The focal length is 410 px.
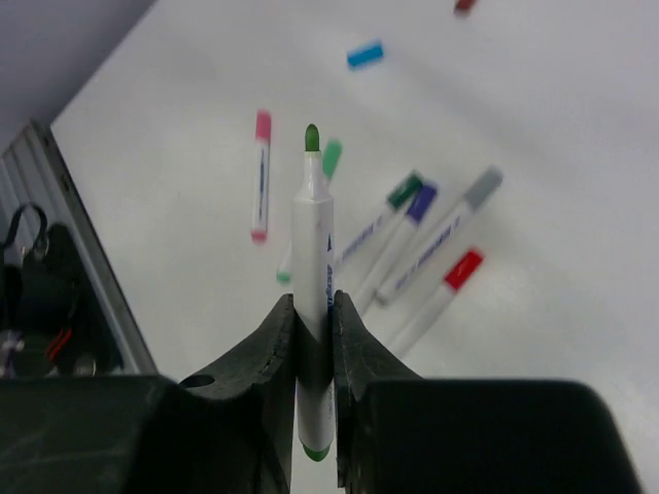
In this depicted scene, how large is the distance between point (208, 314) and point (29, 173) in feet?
1.20

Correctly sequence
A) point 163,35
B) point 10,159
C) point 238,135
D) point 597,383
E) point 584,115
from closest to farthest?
point 597,383
point 584,115
point 238,135
point 163,35
point 10,159

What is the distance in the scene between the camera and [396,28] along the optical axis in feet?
1.11

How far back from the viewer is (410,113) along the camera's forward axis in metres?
0.32

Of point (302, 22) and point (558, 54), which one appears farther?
point (302, 22)

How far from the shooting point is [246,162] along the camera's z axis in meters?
0.37

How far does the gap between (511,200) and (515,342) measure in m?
0.09

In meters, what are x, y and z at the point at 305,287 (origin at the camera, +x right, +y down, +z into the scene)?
(-0.008, 0.011, 0.120)

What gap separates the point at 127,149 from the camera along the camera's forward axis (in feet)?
1.47

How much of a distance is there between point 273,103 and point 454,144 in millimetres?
175

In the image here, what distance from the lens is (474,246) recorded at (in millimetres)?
271

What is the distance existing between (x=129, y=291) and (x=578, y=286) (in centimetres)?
37.7

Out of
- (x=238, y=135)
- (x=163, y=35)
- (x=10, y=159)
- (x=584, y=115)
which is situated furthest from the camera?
(x=10, y=159)

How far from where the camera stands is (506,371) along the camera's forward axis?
24.6 centimetres

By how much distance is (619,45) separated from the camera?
26.4cm

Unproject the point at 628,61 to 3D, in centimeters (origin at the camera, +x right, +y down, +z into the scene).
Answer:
(19.2, -12.2, 25.9)

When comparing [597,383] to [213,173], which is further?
[213,173]

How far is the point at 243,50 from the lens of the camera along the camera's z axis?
409 millimetres

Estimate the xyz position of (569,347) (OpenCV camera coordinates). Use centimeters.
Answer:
(13.9, 5.7, 23.5)

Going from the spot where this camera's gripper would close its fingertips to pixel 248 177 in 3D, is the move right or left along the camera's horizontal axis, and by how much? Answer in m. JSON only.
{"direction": "left", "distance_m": 0.069}

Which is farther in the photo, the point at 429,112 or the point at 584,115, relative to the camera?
the point at 429,112

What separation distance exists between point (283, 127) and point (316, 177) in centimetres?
26.3

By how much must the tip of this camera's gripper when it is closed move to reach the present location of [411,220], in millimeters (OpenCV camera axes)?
(62, -40, 138)

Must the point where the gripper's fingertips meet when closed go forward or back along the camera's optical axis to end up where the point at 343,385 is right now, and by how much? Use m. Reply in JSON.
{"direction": "back", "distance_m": 0.079}

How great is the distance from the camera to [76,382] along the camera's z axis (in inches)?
1.42

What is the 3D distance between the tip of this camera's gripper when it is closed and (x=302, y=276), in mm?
32

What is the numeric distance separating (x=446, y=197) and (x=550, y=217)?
2.66 inches
